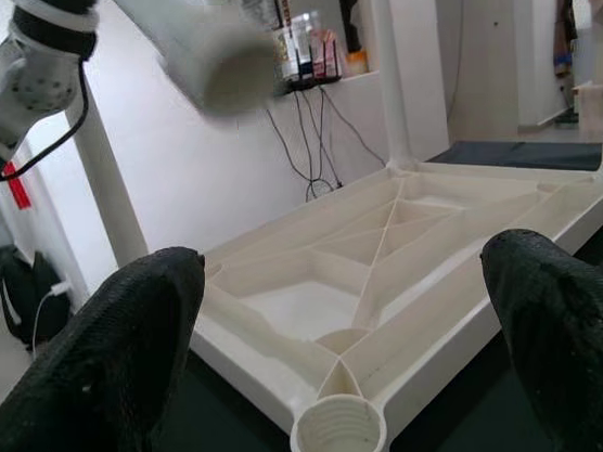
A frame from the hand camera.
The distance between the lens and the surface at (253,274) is 0.47 meters.
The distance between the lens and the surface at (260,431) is 0.29 meters.
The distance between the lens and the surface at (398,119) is 0.70 meters.
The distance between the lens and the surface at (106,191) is 0.44 meters.
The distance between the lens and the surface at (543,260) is 0.08 meters.
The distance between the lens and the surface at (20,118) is 0.38 meters.
